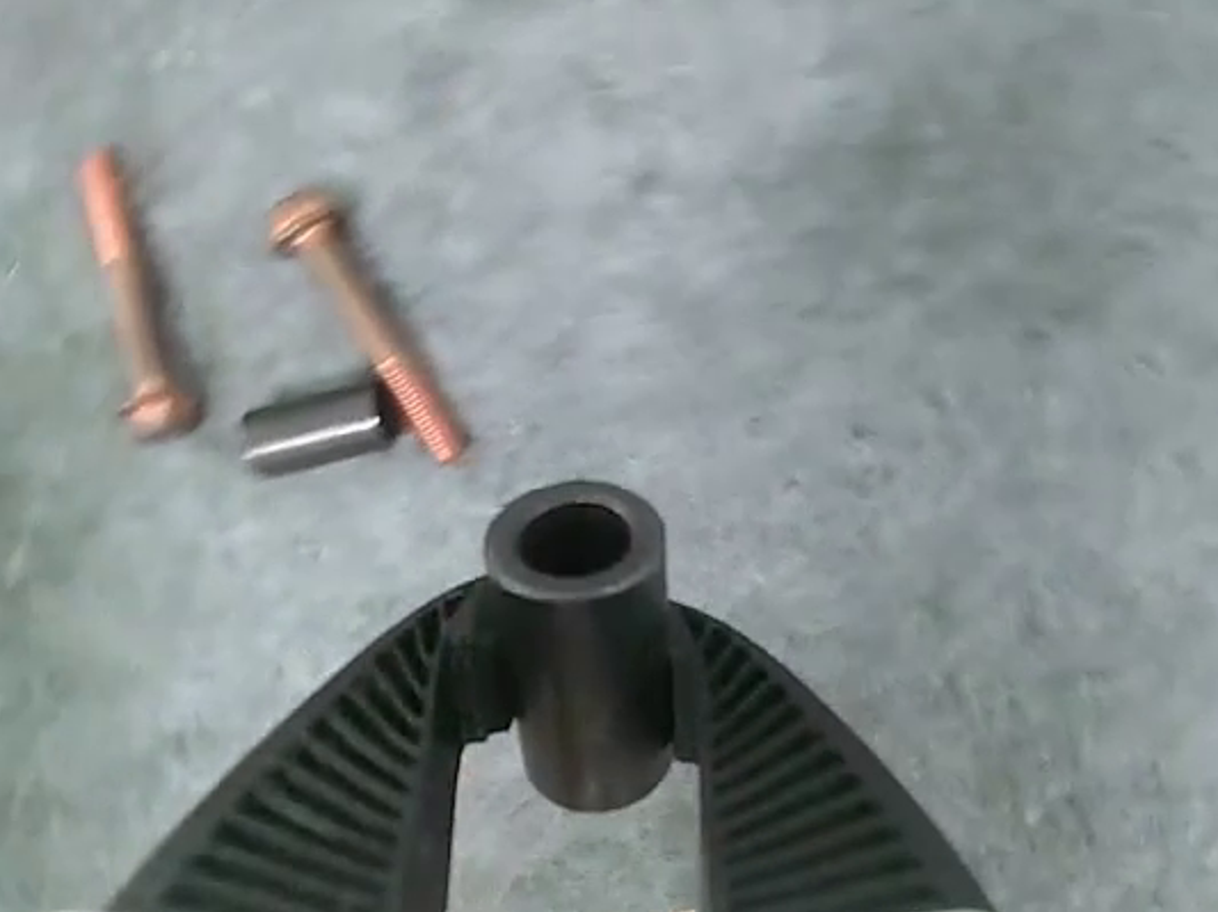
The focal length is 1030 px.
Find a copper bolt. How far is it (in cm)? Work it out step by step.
Pixel: (305, 218)
Edge pixels: (287, 196), (434, 457)
Span in the image = sqrt((434 - 287)^2 + (457 - 196)^2) = 300 px
True span: about 7.2 cm
Depth = focal length * true span / span in the image = 1030 * 7.2 / 300 = 24.7 cm
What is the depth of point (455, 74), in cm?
26.2
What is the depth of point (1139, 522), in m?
0.25
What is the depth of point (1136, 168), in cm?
25.1
